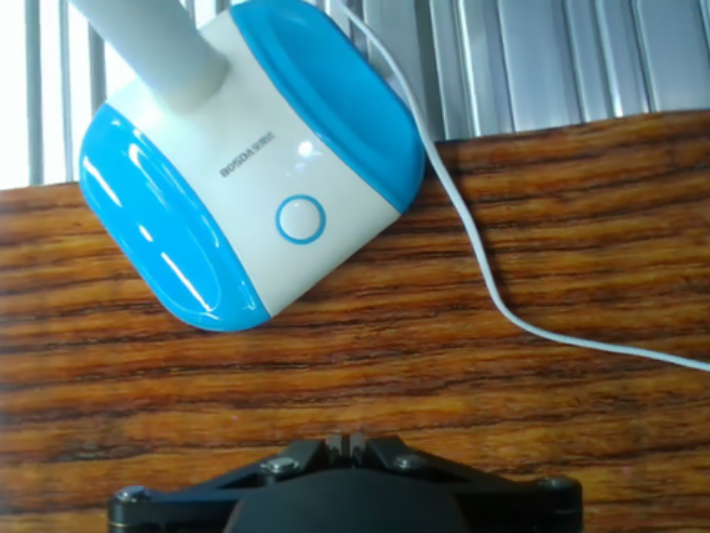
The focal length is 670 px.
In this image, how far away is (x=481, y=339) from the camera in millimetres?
364

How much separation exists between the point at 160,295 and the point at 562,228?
22.2 cm

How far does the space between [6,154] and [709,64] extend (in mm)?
411

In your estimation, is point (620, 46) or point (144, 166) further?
point (620, 46)

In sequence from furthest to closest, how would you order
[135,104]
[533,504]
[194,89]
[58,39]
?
[58,39], [135,104], [194,89], [533,504]

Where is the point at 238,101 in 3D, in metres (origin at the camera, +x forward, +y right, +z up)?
(0.356, -0.062, 0.088)

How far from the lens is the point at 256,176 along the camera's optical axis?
350 mm

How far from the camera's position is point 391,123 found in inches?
14.22

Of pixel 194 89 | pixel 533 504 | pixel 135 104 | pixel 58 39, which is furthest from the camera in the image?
pixel 58 39

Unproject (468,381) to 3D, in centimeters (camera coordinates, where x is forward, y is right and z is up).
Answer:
(36.1, 6.1, -6.2)

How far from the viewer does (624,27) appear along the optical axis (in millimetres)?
385

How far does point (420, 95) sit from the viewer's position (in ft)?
1.273

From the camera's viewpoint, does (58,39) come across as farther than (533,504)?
Yes

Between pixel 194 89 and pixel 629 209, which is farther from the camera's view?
pixel 629 209

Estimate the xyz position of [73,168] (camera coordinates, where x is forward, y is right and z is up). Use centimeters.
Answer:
(39.5, -16.6, 5.8)

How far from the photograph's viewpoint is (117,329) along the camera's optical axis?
1.242 feet

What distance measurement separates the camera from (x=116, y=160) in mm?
361

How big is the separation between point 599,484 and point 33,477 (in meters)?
0.304

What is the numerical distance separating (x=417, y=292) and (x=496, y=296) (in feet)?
0.139

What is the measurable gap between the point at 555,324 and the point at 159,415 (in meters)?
0.222

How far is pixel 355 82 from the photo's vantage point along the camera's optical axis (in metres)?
0.366

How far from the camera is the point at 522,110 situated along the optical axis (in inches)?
15.04

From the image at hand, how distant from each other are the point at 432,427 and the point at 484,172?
14.4cm
